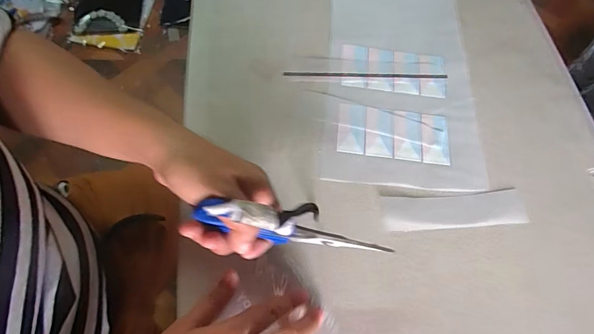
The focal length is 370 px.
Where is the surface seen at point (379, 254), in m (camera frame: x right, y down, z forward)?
(0.081, 0.086, 0.361)

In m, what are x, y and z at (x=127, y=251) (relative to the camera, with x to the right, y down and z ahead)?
(-0.197, 0.098, 0.432)

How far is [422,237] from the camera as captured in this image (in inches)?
14.49

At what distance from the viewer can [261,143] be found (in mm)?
401

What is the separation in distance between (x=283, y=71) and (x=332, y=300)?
26.1 centimetres

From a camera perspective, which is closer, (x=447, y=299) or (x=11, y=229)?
(x=11, y=229)

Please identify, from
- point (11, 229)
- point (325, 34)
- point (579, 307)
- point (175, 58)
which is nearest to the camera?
point (11, 229)

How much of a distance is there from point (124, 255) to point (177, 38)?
980mm

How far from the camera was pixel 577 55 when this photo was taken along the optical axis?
51.77 inches

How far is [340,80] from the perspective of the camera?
1.436ft

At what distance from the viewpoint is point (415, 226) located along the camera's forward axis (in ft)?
1.219

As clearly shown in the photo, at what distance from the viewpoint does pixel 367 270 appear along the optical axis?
1.165ft

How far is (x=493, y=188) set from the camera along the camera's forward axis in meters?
0.390

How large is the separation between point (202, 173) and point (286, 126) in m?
0.164

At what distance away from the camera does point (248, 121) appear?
412 millimetres

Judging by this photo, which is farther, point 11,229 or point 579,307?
point 579,307

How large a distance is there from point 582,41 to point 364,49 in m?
1.387

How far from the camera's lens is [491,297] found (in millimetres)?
348

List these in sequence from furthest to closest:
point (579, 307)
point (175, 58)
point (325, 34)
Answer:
point (175, 58), point (325, 34), point (579, 307)

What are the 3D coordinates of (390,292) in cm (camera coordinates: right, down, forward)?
(8.8, 11.8, 34.7)

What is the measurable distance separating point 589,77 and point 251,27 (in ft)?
4.154

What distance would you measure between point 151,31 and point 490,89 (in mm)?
1117

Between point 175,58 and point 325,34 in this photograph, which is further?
point 175,58
